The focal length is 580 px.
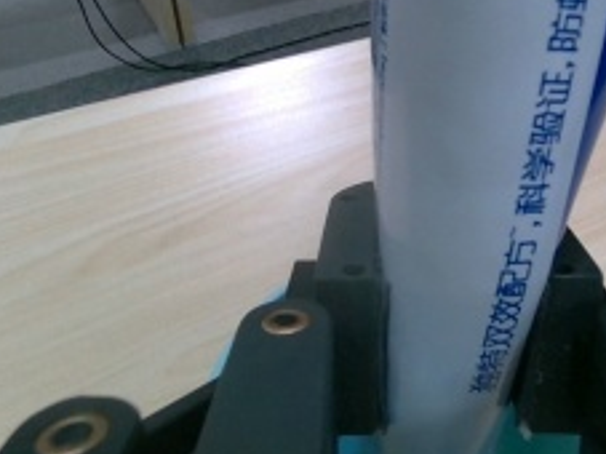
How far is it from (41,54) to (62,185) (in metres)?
1.265

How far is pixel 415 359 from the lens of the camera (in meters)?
0.079

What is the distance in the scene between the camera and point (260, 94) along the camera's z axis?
33.8 cm

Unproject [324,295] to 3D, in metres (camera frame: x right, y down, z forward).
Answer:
(0.003, 0.009, 0.079)

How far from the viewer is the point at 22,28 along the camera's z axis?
57.42 inches

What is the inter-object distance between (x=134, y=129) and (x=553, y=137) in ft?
0.948

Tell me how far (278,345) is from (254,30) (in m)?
1.500

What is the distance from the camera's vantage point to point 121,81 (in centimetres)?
134.4

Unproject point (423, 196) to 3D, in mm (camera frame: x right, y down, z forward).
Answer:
(14, -4, 67)

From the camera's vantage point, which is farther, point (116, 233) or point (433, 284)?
point (116, 233)

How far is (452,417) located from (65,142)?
0.921 feet

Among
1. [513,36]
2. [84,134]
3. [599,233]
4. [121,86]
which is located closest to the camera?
[513,36]

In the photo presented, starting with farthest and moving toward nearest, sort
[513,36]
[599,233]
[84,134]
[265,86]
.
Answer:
1. [265,86]
2. [84,134]
3. [599,233]
4. [513,36]

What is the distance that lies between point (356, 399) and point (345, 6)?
5.268ft

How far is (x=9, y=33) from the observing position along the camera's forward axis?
1.450 m

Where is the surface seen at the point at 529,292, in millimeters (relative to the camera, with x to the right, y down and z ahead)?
(29, 8, 72)

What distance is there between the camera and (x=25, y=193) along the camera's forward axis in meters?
0.293

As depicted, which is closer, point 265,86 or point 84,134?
point 84,134

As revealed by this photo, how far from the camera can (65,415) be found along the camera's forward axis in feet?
0.214

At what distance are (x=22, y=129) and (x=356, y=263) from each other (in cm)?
29.1

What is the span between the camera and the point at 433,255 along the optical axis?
7.0 centimetres

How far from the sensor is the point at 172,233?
0.276 meters
